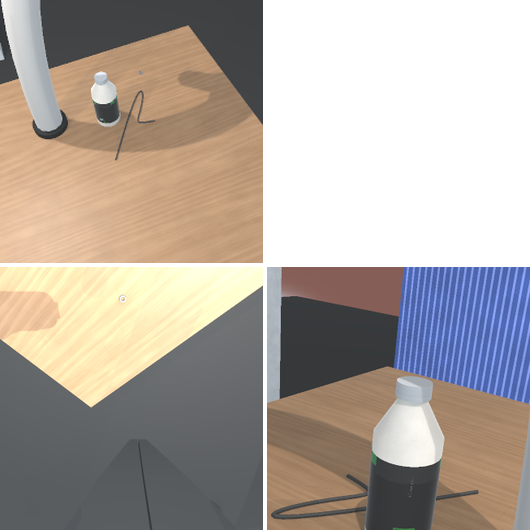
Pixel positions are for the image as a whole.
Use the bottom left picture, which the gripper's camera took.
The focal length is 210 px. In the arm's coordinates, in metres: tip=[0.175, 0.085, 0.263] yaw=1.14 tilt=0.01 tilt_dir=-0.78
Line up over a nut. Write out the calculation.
Nut: at (123, 295)
Going straight down, the gripper lands at: (127, 292)
Error right in the image ~ -0.006 m
Error up in the image ~ -0.004 m
Image right, in the arm's axes = (cos(yaw), sin(yaw)) = (cos(1.14), sin(1.14)) = (0.418, 0.909)
Image up, in the arm's axes = (-sin(yaw), cos(yaw)) = (-0.909, 0.418)
Move = error right * image right + error up * image up = -0.006 * (0.418, 0.909) + (-0.004) * (-0.909, 0.418) = (0.001, -0.007) m
Goal = tip + move = (0.175, 0.085) + (0.001, -0.007) = (0.176, 0.078) m
Distance to move = sqrt(0.001**2 + (-0.007)**2) = 0.007 m
Lined up before moving (within 0.02 m)? 0.007 < 0.02, so yes
